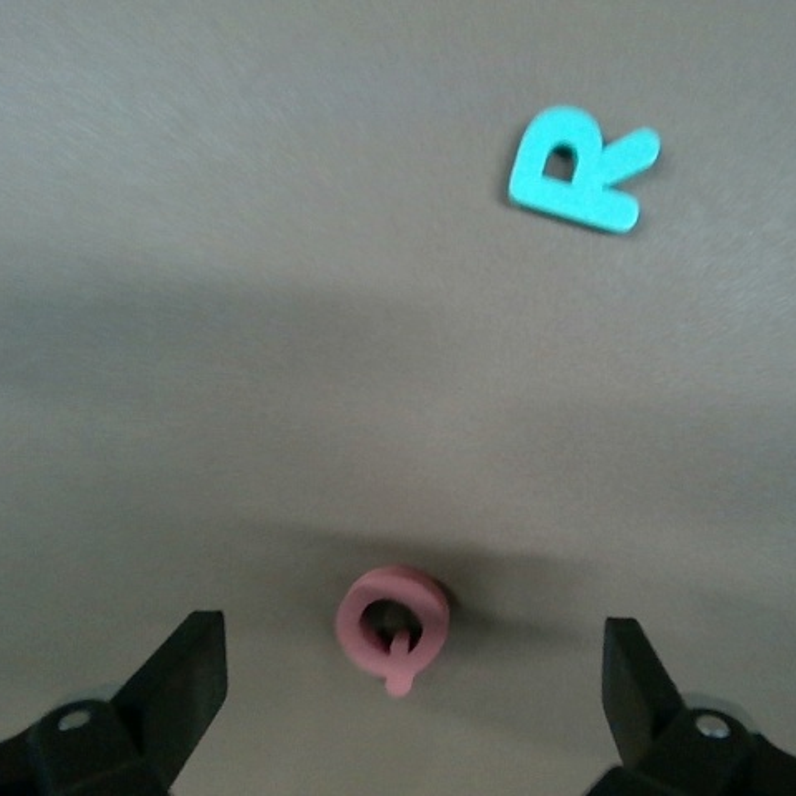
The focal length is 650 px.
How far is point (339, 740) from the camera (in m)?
0.20
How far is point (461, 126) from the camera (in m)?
0.17
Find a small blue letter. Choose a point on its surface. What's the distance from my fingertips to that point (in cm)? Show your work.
Where the fingertips would meet: at (415, 648), depth ≈ 16.4 cm
Small blue letter: at (586, 199), depth ≈ 16.2 cm
Forward = object depth - fingertip depth = 16.2 - 16.4 = -0.2 cm
Right of the fingertips ≈ 4.3 cm
Down from the fingertips ≈ -11.4 cm
Distance = √(forward² + right² + down²) = √((-0.2)² + 4.3² + (-11.4)²) = 12.2 cm
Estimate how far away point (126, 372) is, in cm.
18.2
